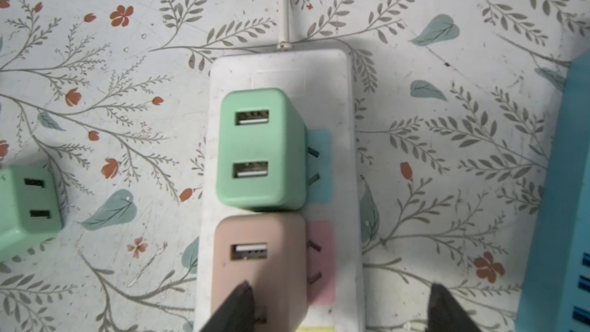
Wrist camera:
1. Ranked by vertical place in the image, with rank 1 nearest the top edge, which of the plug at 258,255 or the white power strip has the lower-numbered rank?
the white power strip
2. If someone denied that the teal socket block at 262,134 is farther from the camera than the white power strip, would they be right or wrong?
right
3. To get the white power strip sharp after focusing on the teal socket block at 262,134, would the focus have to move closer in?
no
